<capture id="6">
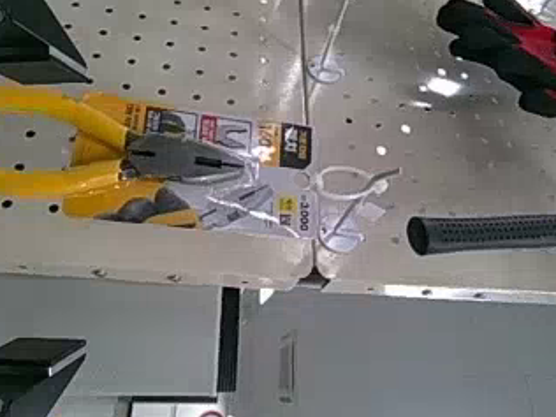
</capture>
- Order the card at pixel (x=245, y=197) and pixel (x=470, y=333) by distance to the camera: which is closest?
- the card at pixel (x=245, y=197)
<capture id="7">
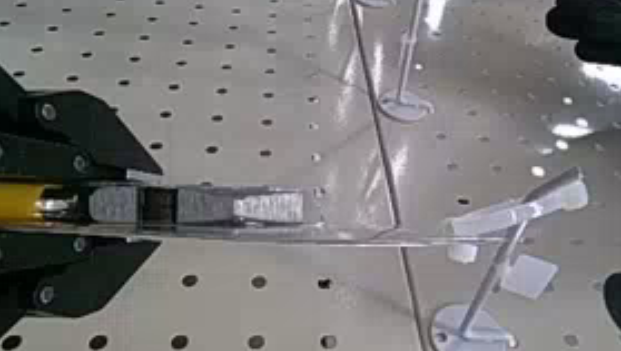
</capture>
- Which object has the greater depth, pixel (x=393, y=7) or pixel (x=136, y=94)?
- pixel (x=393, y=7)
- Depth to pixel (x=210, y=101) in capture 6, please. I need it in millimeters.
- about 326 millimetres
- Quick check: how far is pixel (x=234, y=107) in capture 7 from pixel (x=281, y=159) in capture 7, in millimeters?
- about 53 millimetres
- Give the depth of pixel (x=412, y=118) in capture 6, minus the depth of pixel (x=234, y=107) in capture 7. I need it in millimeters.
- 73 millimetres
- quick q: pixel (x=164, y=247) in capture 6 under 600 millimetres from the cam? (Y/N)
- Y
